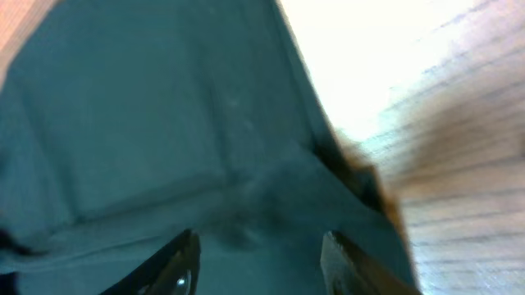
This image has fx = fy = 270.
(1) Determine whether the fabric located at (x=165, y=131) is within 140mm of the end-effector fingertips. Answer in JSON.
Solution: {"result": true}
